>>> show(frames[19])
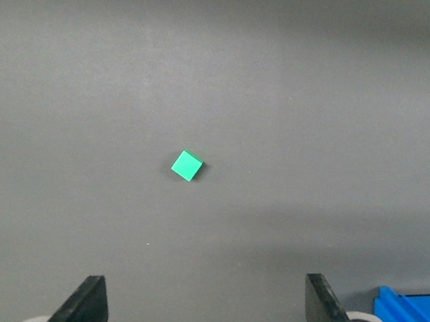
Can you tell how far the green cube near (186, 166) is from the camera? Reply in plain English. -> The distance between the camera and the green cube near (186, 166) comes out to 55.4 centimetres.
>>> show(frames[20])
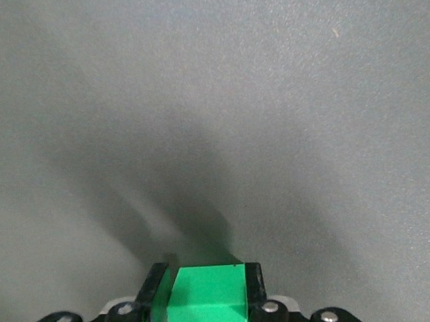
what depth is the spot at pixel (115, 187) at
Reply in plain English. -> Seen from the camera, the spot at pixel (115, 187) lies at a depth of 16.7 centimetres.
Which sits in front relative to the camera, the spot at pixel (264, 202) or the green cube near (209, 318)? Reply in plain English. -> Of the spot at pixel (264, 202) and the green cube near (209, 318), the camera is closer to the green cube near (209, 318).
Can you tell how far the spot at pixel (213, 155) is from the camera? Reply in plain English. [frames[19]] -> The image puts the spot at pixel (213, 155) at a depth of 56.4 centimetres.
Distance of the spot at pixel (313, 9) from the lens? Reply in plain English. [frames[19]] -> Measured from the camera, the spot at pixel (313, 9) is 54.2 centimetres away.
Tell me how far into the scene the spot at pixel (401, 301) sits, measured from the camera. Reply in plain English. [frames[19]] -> The spot at pixel (401, 301) sits 52.9 centimetres from the camera.
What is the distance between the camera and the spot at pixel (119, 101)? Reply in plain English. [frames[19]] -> The range from the camera to the spot at pixel (119, 101) is 56.3 centimetres.
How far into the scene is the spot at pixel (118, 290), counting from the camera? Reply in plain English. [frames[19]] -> The camera is separated from the spot at pixel (118, 290) by 58.4 centimetres.
